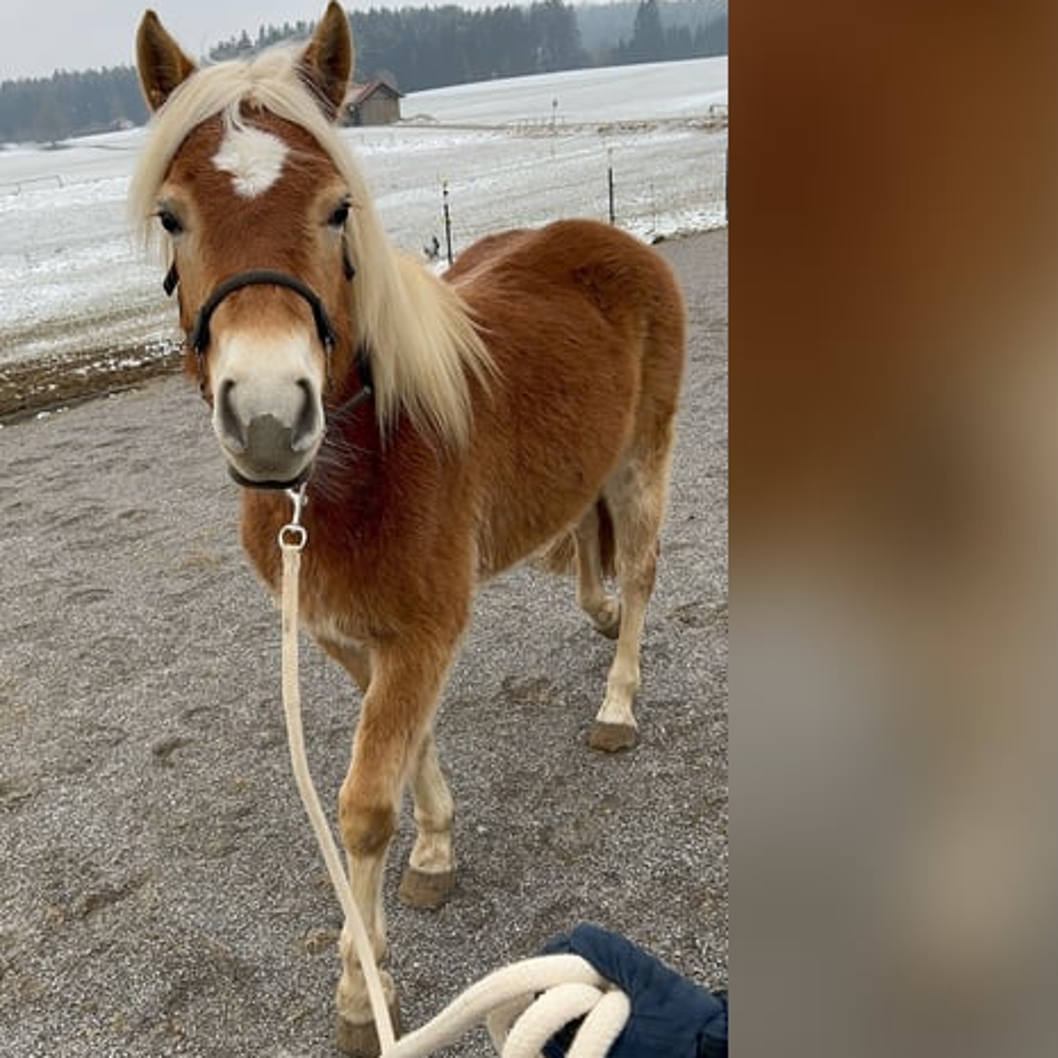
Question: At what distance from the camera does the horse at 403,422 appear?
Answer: 1.75 m

